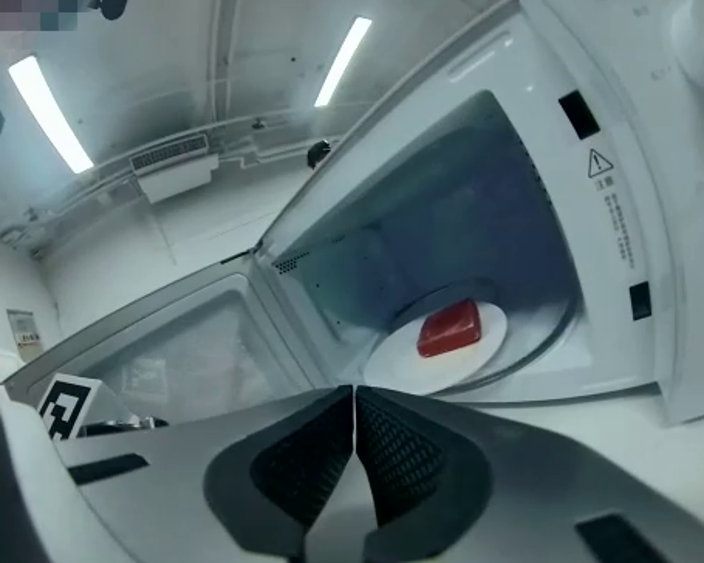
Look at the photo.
What depth does the camera see the red food near (452, 330) at (centimetres)? Round it. -> 20 cm
How far into the scene is the white plate near (398, 358), counting from the camera (centimetres)? Round it. -> 24 cm
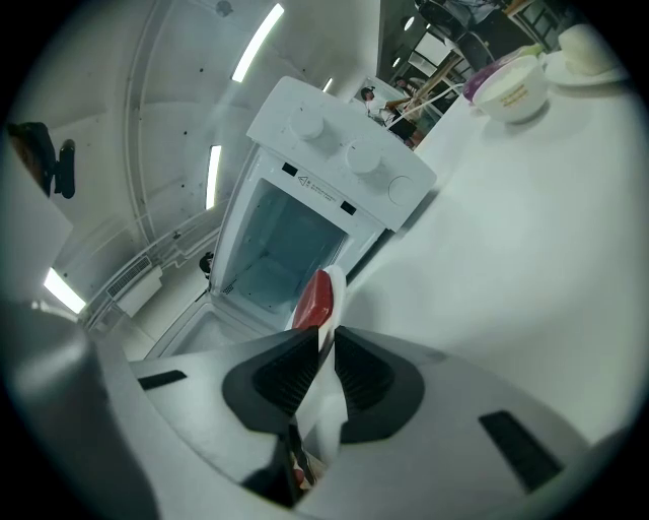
What depth does the camera see point (439, 129) at (centimetres)? Round it. -> 27 cm
How far into the scene is point (203, 285), counting from the camera (centimetres)? Round it. -> 274 cm
